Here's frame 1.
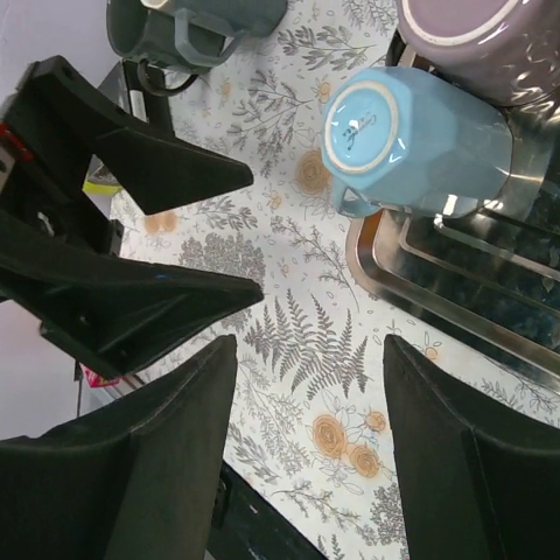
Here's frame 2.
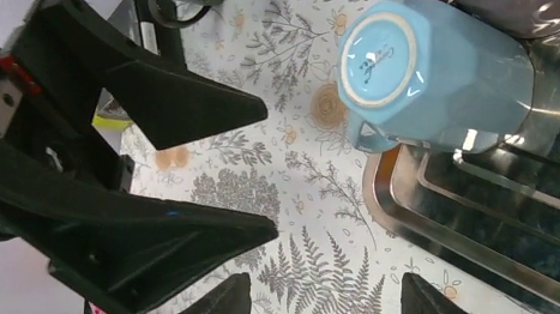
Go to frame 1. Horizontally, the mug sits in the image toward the right.
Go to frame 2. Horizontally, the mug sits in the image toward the right.
